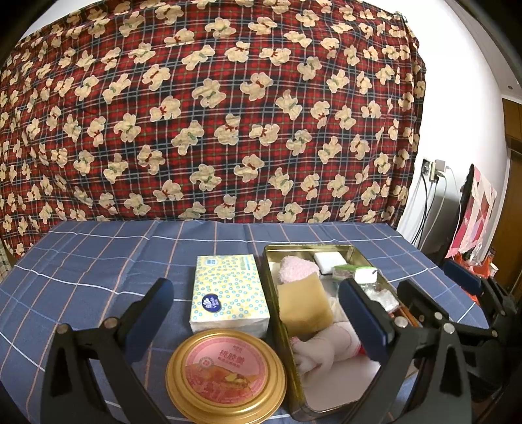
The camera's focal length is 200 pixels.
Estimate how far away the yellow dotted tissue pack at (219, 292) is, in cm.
25.2
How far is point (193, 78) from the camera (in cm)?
34.6
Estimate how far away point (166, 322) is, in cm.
23.5
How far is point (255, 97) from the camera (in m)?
0.397
